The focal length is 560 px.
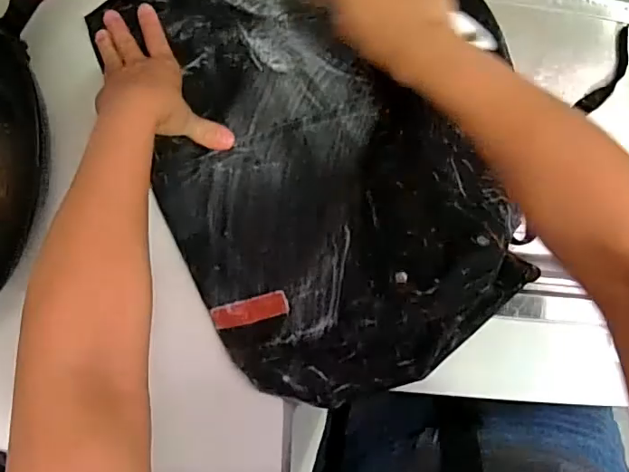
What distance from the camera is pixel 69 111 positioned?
0.485 m

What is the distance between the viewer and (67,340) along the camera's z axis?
26.0cm

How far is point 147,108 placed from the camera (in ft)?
1.254

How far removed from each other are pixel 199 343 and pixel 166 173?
0.158 m

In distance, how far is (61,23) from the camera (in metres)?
0.498

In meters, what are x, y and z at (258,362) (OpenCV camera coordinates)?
(-0.050, 0.112, 0.480)

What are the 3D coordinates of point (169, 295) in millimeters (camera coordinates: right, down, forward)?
(-133, 53, 496)

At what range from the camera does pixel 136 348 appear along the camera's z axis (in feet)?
0.978

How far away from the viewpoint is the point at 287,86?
0.466 metres

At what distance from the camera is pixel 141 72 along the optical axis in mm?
432

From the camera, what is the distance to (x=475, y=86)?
0.326 metres

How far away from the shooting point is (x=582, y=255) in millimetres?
281

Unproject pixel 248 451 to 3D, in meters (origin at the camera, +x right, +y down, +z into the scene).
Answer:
(-0.062, 0.207, 0.503)
